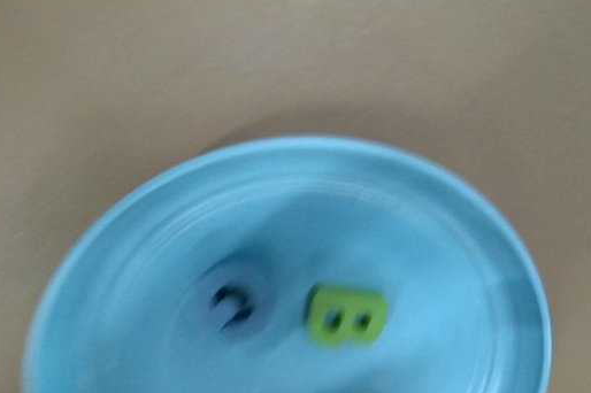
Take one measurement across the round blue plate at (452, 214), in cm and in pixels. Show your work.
True size ≈ 18.8 cm
Edges: (30, 330), (550, 330)
Size in pixels = 550 - 30 = 520 px
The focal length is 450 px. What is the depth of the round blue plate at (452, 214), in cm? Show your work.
Depth = focal length × true size / size in pixels = 450 × 18.8 / 520 = 16.3 cm
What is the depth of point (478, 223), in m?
0.162
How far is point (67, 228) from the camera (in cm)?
16.5
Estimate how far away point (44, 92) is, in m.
0.150
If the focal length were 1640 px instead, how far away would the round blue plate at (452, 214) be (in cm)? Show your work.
Depth = focal length × true size / size in pixels = 1640 × 18.8 / 520 = 59.3 cm
